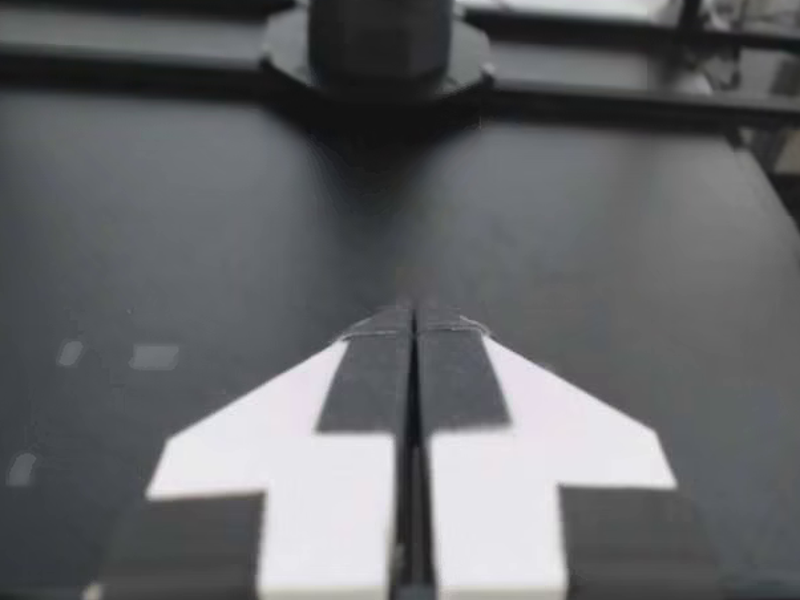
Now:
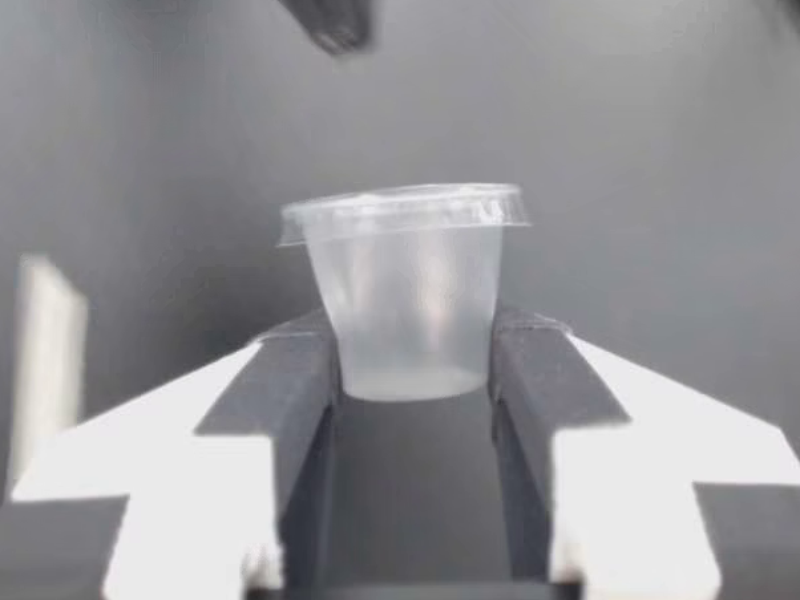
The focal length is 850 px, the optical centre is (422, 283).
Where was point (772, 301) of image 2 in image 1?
[794, 442]
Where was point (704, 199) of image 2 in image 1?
[751, 378]
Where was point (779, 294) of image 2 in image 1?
[798, 437]
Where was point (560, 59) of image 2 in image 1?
[658, 287]
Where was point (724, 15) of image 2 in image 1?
[768, 267]
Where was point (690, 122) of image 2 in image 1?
[743, 331]
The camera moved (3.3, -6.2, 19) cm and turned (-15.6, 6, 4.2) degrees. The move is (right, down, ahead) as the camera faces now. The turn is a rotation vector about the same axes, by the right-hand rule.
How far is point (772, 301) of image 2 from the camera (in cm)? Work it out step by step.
In image 1: (794, 442)
Lens distortion: small
Corrected for the turn = (794, 442) rotated by (15.6, -6, -4.2) degrees = (691, 184)
Disparity in y = 184 − 301 = -117 px
Pixels from centre = 184 − 283 = -99 px
Depth = (focal length × move down − pixels from centre × move ahead) / disparity = (850 × (-6.2) − (-99) × 19) / (-117) = (-5270 − (-1881)) / (-117) = -3389 / (-117) = 29.0 cm
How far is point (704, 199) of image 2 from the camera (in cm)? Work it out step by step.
In image 1: (751, 378)
Lens distortion: small
Corrected for the turn = (751, 378) rotated by (15.6, -6, -4.2) degrees = (652, 125)
Disparity in y = 125 − 199 = -74 px
Pixels from centre = 125 − 283 = -158 px
Depth = (focal length × move down − pixels from centre × move ahead) / disparity = (850 × (-6.2) − (-158) × 19) / (-74) = (-5270 − (-3002)) / (-74) = -2268 / (-74) = 30.6 cm
